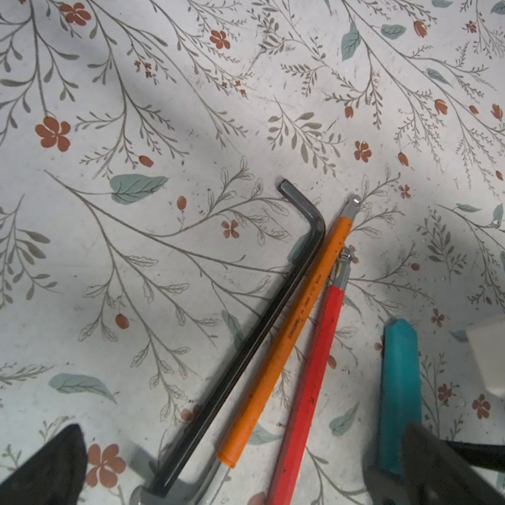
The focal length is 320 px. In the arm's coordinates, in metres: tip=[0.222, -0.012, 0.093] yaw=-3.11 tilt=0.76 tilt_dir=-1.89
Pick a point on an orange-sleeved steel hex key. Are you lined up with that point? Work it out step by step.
Orange-sleeved steel hex key: at (289, 329)
Where the gripper would land, going straight down: (190, 398)
Gap right in the image ≈ 0.057 m
Gap up in the image ≈ 0.033 m
Image right, in the arm's axes = (cos(yaw), sin(yaw)) = (cos(-3.11), sin(-3.11)) = (-1.000, -0.032)
Image up, in the arm's axes = (-sin(yaw), cos(yaw)) = (0.032, -1.000)
Move = gap right × image right + gap up × image up = 0.057 × (-1.000, -0.032) + 0.033 × (0.032, -1.000) = (-0.056, -0.035) m
Target = tip + move = (0.222, -0.012) + (-0.056, -0.035) = (0.166, -0.047) m
Length of the move = √((-0.056)² + (-0.035)²) = 0.066 m
Lined up (within 0.02 m)? 0.066 ≥ 0.02, so no
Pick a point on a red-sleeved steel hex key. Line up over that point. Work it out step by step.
Red-sleeved steel hex key: at (308, 388)
Where the gripper would land, going straight down: (190, 398)
Gap right in the image ≈ 0.068 m
Gap up in the image ≈ 0.002 m
Image right, in the arm's axes = (cos(yaw), sin(yaw)) = (cos(-3.11), sin(-3.11)) = (-1.000, -0.032)
Image up, in the arm's axes = (-sin(yaw), cos(yaw)) = (0.032, -1.000)
Move = gap right × image right + gap up × image up = 0.068 × (-1.000, -0.032) + 0.002 × (0.032, -1.000) = (-0.068, -0.004) m
Target = tip + move = (0.222, -0.012) + (-0.068, -0.004) = (0.154, -0.016) m
Length of the move = √((-0.068)² + (-0.004)²) = 0.068 m
Lined up already (within 0.02 m)? 0.068 ≥ 0.02, so no
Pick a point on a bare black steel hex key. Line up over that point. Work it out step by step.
Bare black steel hex key: at (259, 329)
Where the gripper would land, going straight down: (190, 398)
Gap right in the image ≈ 0.039 m
Gap up in the image ≈ 0.034 m
Image right, in the arm's axes = (cos(yaw), sin(yaw)) = (cos(-3.11), sin(-3.11)) = (-1.000, -0.032)
Image up, in the arm's axes = (-sin(yaw), cos(yaw)) = (0.032, -1.000)
Move = gap right × image right + gap up × image up = 0.039 × (-1.000, -0.032) + 0.034 × (0.032, -1.000) = (-0.038, -0.035) m
Target = tip + move = (0.222, -0.012) + (-0.038, -0.035) = (0.184, -0.047) m
Length of the move = √((-0.038)² + (-0.035)²) = 0.052 m
Lined up already (within 0.02 m)? 0.052 ≥ 0.02, so no
